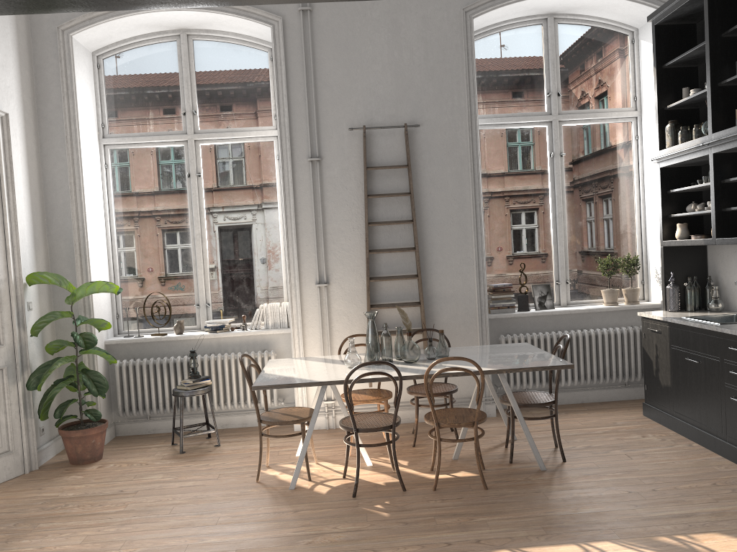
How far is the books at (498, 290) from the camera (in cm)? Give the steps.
Edge pixels: (487, 291), (512, 289)
Actual size: about 24.4 cm
Size in the image = sqrt((512 - 487)^2 + (291 - 289)^2) = 25 px
Focal length: about 640 px
Distance from the camera = focal length * actual size / size in the image = 640 * 24.4 / 25 = 624.6 cm
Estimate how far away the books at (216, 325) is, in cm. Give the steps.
Edge pixels: (204, 325), (230, 325)
Actual size: about 24.7 cm
Size in the image = 230 - 204 = 26 px
Distance from the camera = focal length * actual size / size in the image = 640 * 24.7 / 26 = 608.0 cm
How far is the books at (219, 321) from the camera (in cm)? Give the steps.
Edge pixels: (205, 322), (234, 321)
Actual size: about 28.6 cm
Size in the image = sqrt((234 - 205)^2 + (322 - 321)^2) = 29 px
Distance from the camera = focal length * actual size / size in the image = 640 * 28.6 / 29 = 631.2 cm
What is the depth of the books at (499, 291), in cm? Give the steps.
Edge pixels: (487, 292), (514, 292)
Actual size: about 27.2 cm
Size in the image = 514 - 487 = 27 px
Distance from the camera = focal length * actual size / size in the image = 640 * 27.2 / 27 = 644.7 cm
